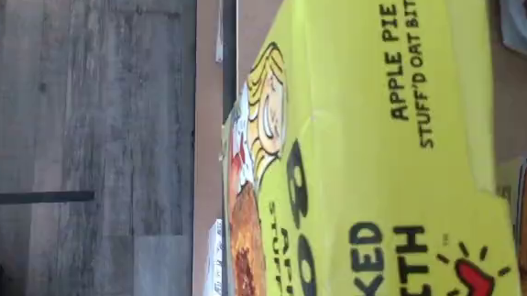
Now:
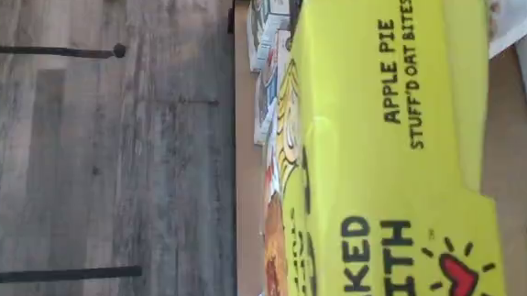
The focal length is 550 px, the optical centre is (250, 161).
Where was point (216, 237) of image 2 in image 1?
[175, 162]
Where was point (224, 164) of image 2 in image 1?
[184, 84]
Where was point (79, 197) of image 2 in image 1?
[25, 116]
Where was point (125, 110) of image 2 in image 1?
[75, 20]
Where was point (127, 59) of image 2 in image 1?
out of view
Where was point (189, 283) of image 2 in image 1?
[144, 209]
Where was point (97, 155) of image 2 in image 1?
[44, 70]
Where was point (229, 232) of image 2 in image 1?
[188, 157]
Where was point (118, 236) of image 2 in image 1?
[69, 159]
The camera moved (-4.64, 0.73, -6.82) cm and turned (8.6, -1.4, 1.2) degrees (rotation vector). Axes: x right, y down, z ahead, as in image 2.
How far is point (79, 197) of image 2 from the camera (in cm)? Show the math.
Match in image 1: (25, 116)
Lens distortion: small
Without the rotation = (25, 116) rotated by (-8.6, 1.4, -1.2) degrees = (41, 203)
Parallax in x = 41 - 79 = -38 px
Pixels from centre = 41 - 250 = -209 px
Depth = (focal length · move right - pixels from centre · move ahead) / parallax = (550 · (-4.64) - (-209) · (-6.82)) / (-38) = (-2552 - 1425.38) / (-38) = -3977.38 / (-38) = 104.7 cm
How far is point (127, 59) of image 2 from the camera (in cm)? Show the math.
Match in image 1: out of view, so can't triangulate
Depth ≈ 118.8 cm
